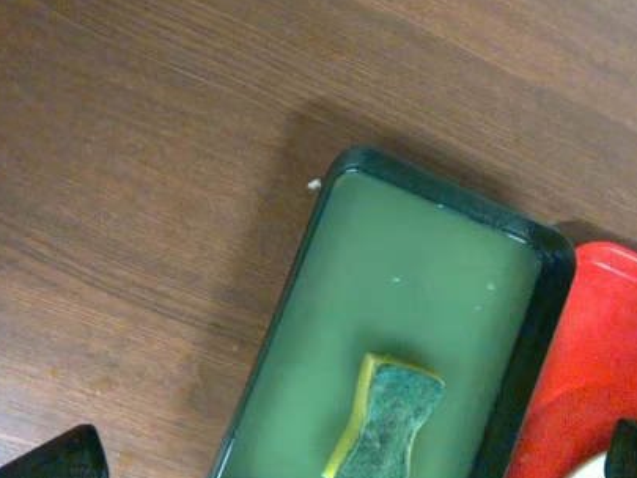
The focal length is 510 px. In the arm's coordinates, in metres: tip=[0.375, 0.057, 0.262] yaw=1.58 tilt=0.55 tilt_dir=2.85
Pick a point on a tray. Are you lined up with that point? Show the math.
Tray: at (296, 315)
Spot straight below the gripper: (290, 341)
Gap right in the image ≈ 0.004 m
Gap up in the image ≈ 0.019 m
Image right, in the arm's axes = (cos(yaw), sin(yaw)) = (cos(1.58), sin(1.58)) = (-0.009, 1.000)
Image up, in the arm's axes = (-sin(yaw), cos(yaw)) = (-1.000, -0.009)
Move = gap right × image right + gap up × image up = 0.004 × (-0.009, 1.000) + 0.019 × (-1.000, -0.009) = (-0.019, 0.004) m
New position = tip + move = (0.375, 0.057) + (-0.019, 0.004) = (0.356, 0.061) m
Length of the move = √((-0.019)² + 0.004²) = 0.019 m
Lined up (within 0.02 m)? 0.019 < 0.02, so yes
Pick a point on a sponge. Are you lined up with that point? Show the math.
Sponge: at (384, 431)
Spot straight below the gripper: (290, 341)
Gap right in the image ≈ 0.062 m
Gap up in the image ≈ -0.059 m
Image right, in the arm's axes = (cos(yaw), sin(yaw)) = (cos(1.58), sin(1.58)) = (-0.009, 1.000)
Image up, in the arm's axes = (-sin(yaw), cos(yaw)) = (-1.000, -0.009)
Move = gap right × image right + gap up × image up = 0.062 × (-0.009, 1.000) + (-0.059) × (-1.000, -0.009) = (0.058, 0.063) m
New position = tip + move = (0.375, 0.057) + (0.058, 0.063) = (0.433, 0.120) m
Length of the move = √(0.058² + 0.063²) = 0.086 m
Lined up (within 0.02 m)? 0.086 ≥ 0.02, so no
